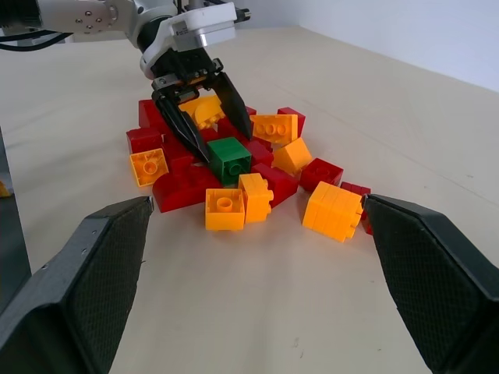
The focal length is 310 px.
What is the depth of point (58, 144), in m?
0.331
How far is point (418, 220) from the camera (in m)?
0.074
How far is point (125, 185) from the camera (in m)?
0.282
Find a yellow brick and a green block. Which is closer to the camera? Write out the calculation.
Yellow brick: pixel (293, 156), depth ≈ 30.9 cm
Green block: pixel (231, 159), depth ≈ 28.0 cm
Compare the depths: 28.0 < 30.9
Closer: green block
